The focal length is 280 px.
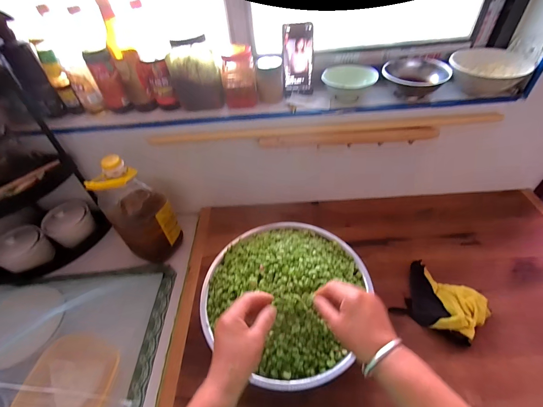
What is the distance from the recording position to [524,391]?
51.4 cm

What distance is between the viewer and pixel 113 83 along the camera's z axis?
2.213ft

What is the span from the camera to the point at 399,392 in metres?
0.30

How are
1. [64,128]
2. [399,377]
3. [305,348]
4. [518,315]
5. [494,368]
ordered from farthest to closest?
[64,128]
[518,315]
[494,368]
[305,348]
[399,377]

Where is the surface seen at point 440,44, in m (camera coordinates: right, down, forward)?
(0.420, -0.397, 0.700)

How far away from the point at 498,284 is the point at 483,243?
12.2 centimetres

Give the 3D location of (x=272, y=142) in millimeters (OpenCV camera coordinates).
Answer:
(3, -153, 708)

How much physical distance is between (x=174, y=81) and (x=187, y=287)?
1.651 ft

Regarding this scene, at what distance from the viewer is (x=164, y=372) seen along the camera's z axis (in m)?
0.60

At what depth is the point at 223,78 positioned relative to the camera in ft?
2.18

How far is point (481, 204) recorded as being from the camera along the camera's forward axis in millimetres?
794

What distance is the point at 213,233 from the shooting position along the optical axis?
0.82 m

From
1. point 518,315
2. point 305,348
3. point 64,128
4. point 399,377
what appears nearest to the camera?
point 399,377

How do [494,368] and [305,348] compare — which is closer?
[305,348]

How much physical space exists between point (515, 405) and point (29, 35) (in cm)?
123.5

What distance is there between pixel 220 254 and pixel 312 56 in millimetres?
528

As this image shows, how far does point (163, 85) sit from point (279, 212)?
0.46 meters

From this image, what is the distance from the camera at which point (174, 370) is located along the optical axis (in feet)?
1.93

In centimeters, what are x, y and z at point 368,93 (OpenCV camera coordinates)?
(23.8, -26.9, 68.5)

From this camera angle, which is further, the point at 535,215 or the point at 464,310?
the point at 535,215

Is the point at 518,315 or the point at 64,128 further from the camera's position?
the point at 64,128

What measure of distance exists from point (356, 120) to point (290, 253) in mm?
373

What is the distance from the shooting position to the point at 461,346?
0.57 metres
